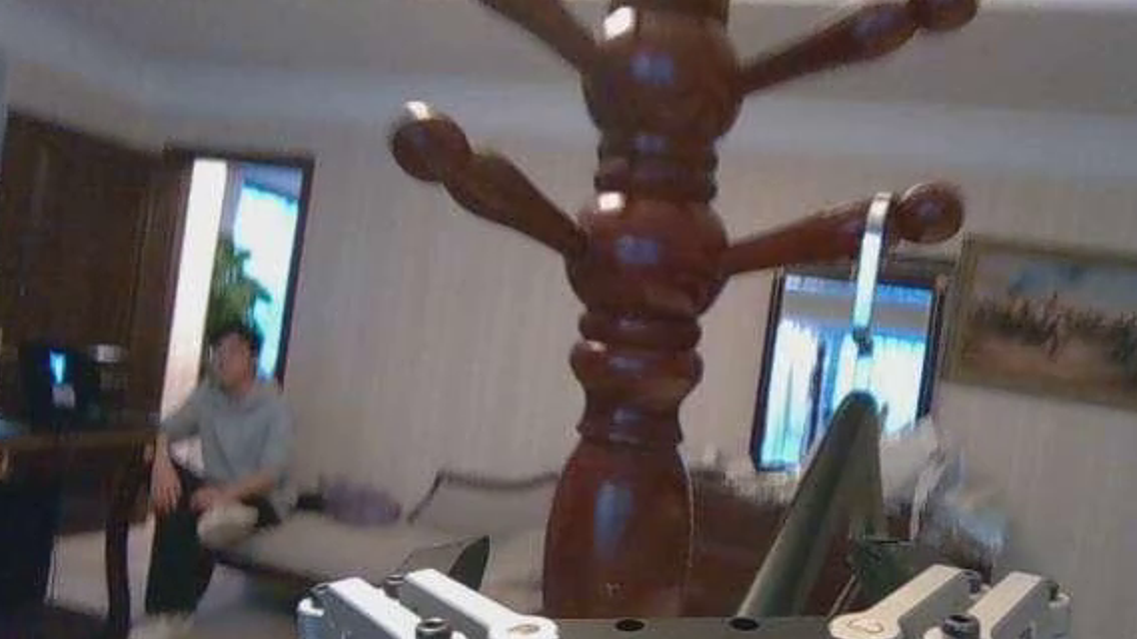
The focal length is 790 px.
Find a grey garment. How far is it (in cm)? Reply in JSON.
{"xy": [246, 434], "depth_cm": 311.8}
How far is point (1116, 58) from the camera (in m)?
2.56
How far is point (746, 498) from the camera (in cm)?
291.2
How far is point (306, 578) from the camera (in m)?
3.04
